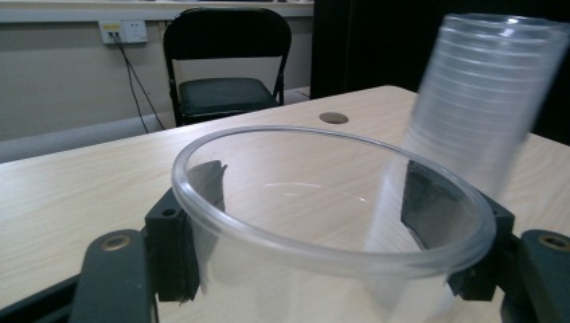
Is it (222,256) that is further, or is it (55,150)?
(55,150)

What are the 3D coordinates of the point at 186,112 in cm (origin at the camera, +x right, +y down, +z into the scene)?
(-36.1, -18.0, 106.1)

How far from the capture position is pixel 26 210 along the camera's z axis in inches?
10.82

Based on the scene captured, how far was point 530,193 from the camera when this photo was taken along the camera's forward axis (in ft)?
1.089

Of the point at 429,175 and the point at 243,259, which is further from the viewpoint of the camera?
the point at 429,175

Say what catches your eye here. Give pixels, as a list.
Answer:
- single clear plastic cup (303, 268)

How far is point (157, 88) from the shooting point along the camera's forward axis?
1.330 metres

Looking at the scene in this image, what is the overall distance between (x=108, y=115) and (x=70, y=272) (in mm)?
1266

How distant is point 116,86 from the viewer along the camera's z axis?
124.8 cm

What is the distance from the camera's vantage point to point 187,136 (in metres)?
0.410

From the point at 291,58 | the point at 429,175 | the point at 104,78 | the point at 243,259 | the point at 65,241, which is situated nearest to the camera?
the point at 243,259

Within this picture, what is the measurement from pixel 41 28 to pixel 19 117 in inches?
14.09

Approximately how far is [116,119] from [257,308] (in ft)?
4.832

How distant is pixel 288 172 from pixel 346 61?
1.439 meters

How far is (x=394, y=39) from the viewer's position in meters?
1.204

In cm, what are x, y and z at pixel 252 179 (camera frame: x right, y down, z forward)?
(-1.6, 0.9, 14.4)

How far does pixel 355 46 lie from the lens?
4.623ft

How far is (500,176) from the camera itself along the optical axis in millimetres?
151
